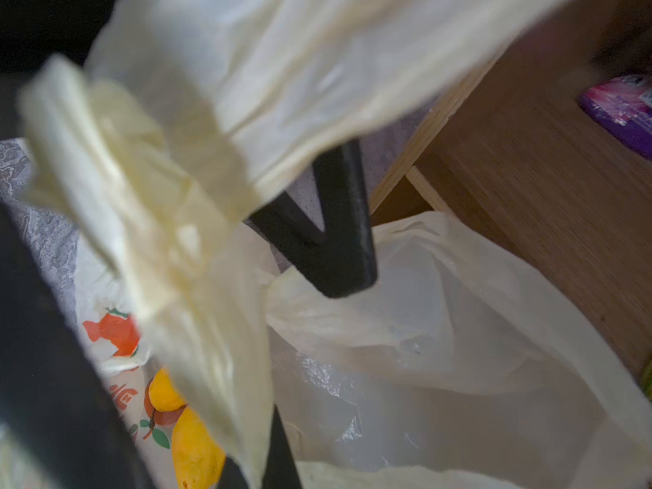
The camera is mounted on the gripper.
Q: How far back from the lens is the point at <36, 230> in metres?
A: roughly 0.289 m
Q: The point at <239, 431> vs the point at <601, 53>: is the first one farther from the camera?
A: nope
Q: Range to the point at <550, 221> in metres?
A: roughly 0.221 m
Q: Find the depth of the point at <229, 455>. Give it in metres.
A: roughly 0.069 m
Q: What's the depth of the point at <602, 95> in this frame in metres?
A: roughly 0.256 m
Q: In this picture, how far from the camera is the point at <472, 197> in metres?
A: roughly 0.214 m
